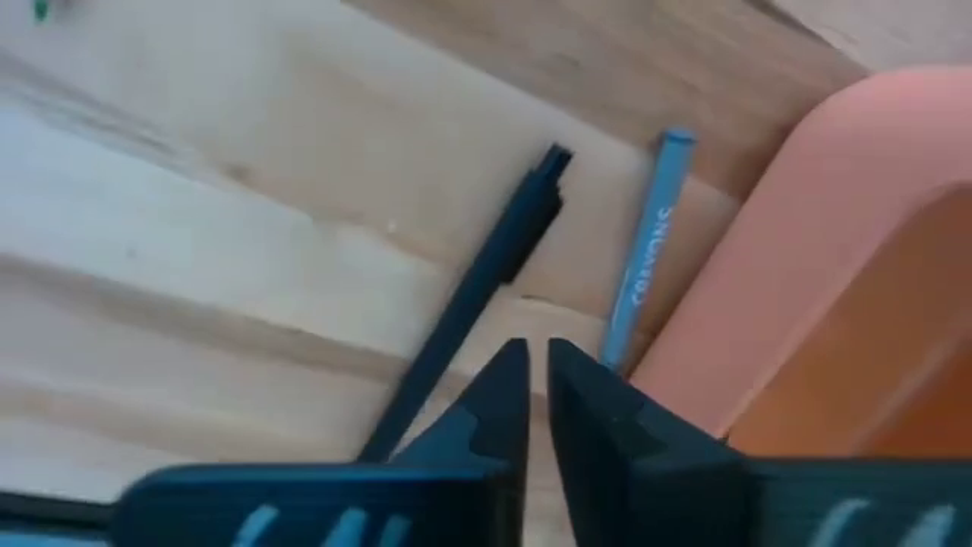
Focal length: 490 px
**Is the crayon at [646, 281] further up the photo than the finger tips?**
Yes.

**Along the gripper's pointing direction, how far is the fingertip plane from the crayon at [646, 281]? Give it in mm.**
The crayon at [646, 281] is 52 millimeters ahead.

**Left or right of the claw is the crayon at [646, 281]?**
Should be right.

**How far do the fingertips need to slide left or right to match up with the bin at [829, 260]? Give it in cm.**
Something like 6.3 centimeters right.

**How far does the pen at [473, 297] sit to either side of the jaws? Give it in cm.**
My estimate is 1.7 centimeters left.

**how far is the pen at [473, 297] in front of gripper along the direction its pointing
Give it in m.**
I'd say 0.038 meters.

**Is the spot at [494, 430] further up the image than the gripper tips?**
No.

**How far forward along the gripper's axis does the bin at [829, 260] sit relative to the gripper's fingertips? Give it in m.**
Approx. 0.006 meters.

